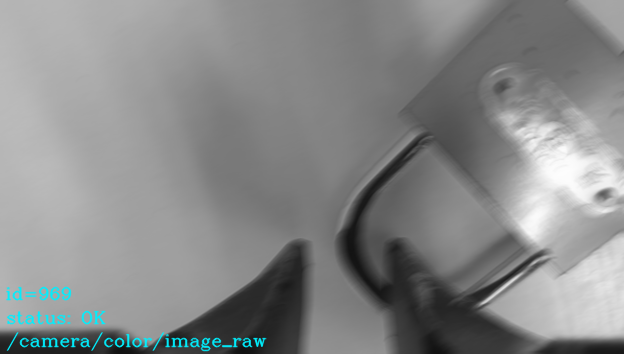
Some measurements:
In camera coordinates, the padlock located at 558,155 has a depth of 11 centimeters.
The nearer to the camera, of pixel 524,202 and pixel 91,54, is pixel 524,202.
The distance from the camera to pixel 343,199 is 15 centimeters.
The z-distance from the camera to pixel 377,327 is 15 centimeters.
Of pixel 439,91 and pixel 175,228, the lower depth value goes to pixel 439,91.
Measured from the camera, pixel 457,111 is 12 centimeters away.
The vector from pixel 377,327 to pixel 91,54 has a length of 14 centimeters.
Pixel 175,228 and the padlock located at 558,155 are 13 centimeters apart.
